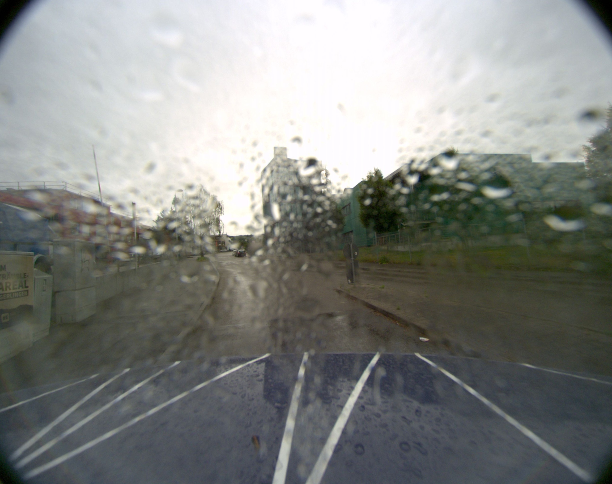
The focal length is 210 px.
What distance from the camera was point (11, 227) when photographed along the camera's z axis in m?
4.08

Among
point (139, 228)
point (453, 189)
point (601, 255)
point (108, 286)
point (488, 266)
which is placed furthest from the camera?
point (139, 228)

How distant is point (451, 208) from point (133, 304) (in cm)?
1527

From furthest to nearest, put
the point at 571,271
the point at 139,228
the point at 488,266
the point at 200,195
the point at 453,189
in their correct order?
the point at 139,228 > the point at 200,195 > the point at 453,189 > the point at 488,266 > the point at 571,271

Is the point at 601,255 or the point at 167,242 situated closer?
the point at 601,255

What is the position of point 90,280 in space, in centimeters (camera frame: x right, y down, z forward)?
(-473, 79, 470)

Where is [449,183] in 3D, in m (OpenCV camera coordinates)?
(8.20, -3.53, 12.39)

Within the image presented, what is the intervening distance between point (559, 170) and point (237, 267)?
28.6 m

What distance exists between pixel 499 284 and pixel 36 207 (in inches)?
1357

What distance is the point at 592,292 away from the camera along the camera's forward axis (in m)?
6.32

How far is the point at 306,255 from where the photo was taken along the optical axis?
25.9m

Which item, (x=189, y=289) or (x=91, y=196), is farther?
(x=91, y=196)

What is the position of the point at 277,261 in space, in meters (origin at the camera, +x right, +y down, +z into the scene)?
(-3.57, 2.06, 26.09)

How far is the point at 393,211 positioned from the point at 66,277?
1811 cm

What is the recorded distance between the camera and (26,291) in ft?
10.4

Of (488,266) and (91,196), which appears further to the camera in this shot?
(91,196)

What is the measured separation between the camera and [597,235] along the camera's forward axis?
8822 millimetres

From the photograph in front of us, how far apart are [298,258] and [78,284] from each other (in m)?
23.0

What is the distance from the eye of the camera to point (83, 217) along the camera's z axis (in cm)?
2887

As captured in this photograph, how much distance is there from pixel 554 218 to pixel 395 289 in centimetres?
1867

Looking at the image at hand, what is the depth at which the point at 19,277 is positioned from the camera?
9.99 ft

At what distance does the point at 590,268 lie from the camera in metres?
7.94

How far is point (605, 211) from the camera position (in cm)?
859
